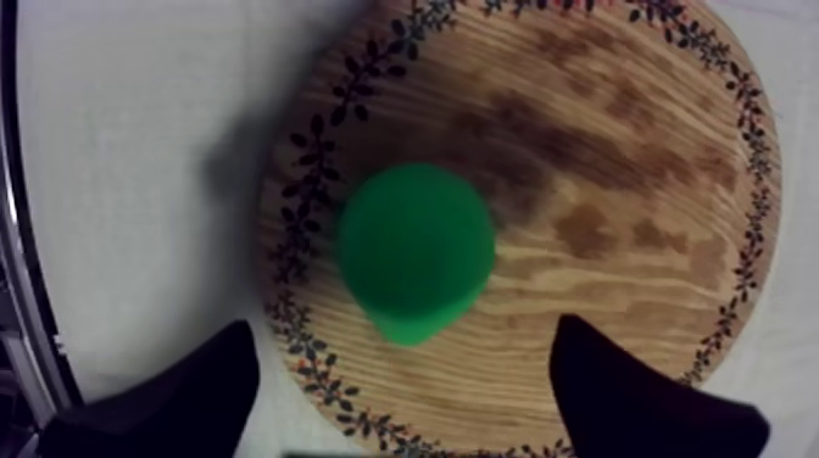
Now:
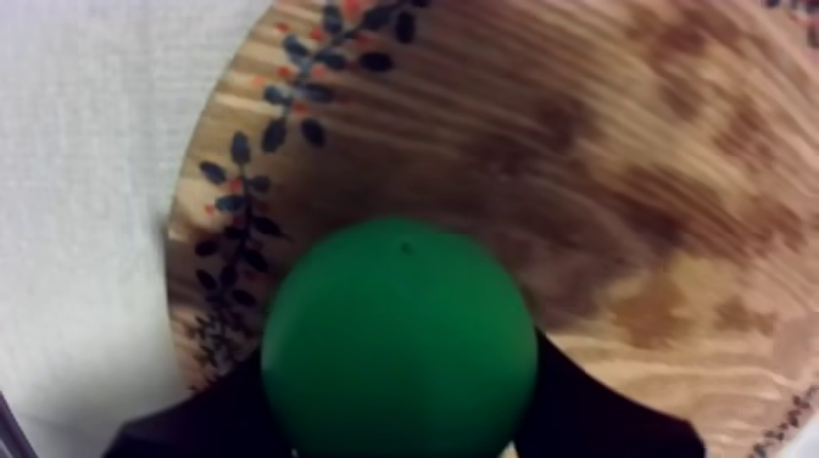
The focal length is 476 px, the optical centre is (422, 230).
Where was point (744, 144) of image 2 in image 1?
[629, 110]
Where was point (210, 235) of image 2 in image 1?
[293, 182]
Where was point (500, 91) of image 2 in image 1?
[467, 87]
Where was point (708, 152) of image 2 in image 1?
[603, 117]
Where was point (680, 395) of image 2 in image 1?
[620, 301]
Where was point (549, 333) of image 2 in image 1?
[511, 244]
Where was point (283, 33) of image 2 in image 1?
[344, 55]
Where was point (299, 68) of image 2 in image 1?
[354, 76]
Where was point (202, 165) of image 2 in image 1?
[292, 135]
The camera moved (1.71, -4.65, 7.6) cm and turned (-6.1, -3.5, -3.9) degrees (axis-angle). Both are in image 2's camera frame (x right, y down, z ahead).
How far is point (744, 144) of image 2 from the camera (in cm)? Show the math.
Same point in image 1: (629, 110)
Lens distortion: too large to triangulate
Estimated depth ≈ 12.2 cm
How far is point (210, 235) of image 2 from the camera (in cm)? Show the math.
Same point in image 1: (293, 182)
Lens distortion: too large to triangulate
Estimated depth ≈ 12.1 cm
